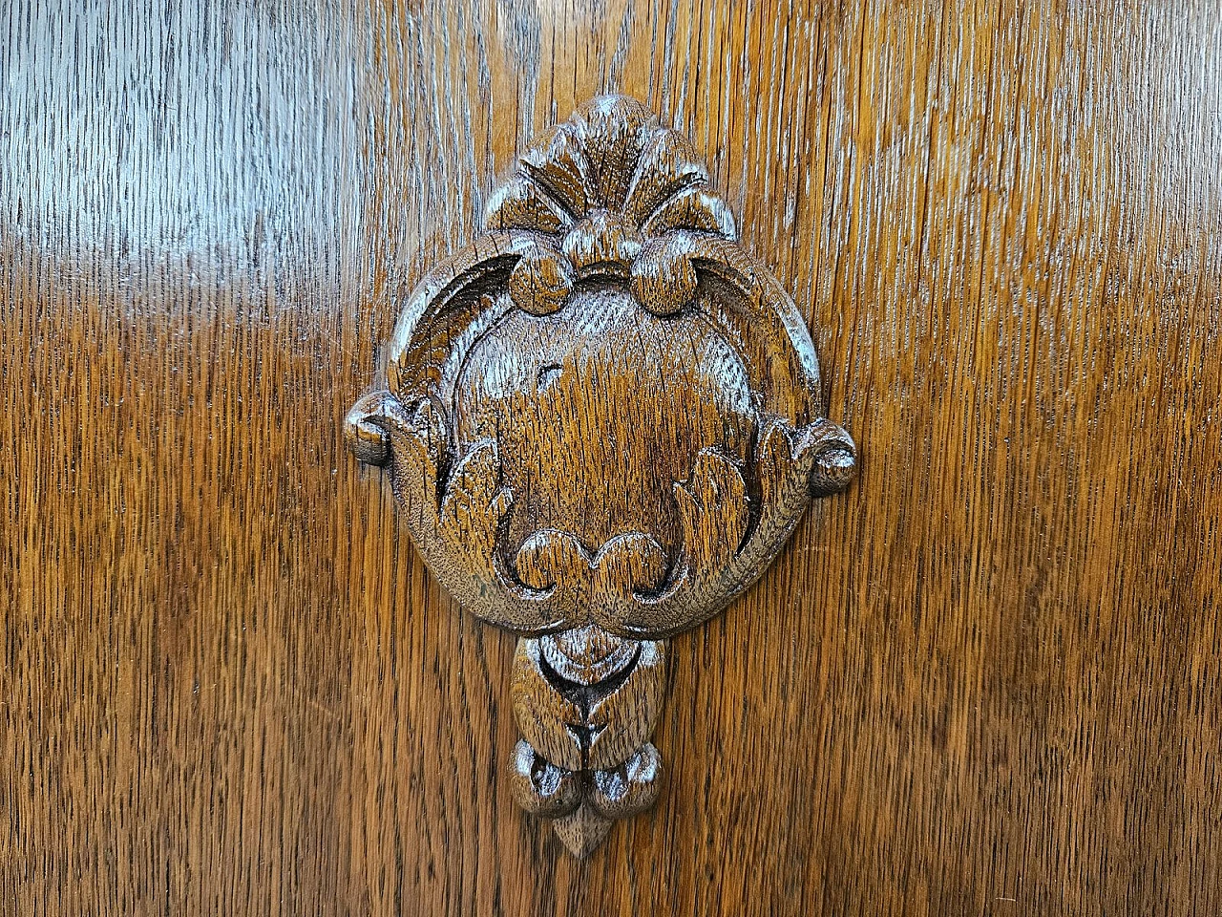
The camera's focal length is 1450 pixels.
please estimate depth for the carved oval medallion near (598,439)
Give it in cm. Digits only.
44.4
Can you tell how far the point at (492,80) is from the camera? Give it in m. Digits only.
0.443
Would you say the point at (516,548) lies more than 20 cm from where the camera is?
yes
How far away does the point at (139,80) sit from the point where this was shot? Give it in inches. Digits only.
17.3
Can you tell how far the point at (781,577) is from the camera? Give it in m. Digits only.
0.457
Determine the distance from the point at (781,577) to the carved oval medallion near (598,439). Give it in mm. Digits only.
73
